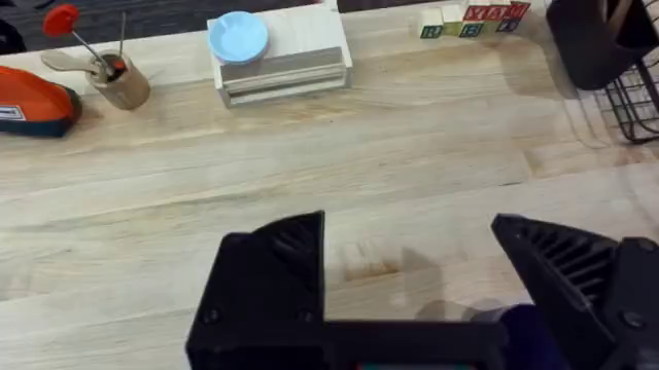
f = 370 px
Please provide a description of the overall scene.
A black two-fingered gripper extends over a pale wooden tabletop whose centre is largely clear. Along the far edge are a wooden holder with utensils, a white box topped by a light blue round dish, and a row of letter blocks. An orange and dark object lies at the left, while a black container and a black wire basket are at the right.
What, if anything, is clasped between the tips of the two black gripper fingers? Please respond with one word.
Nothing
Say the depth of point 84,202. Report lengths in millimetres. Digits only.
498
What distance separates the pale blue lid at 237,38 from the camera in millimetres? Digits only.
499
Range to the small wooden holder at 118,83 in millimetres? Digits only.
490
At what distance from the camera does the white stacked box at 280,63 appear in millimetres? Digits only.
514
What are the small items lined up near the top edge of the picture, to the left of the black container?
Alphabet blocks
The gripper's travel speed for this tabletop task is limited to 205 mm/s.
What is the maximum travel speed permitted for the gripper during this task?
The maximum permitted travel speed is 205 mm/s.
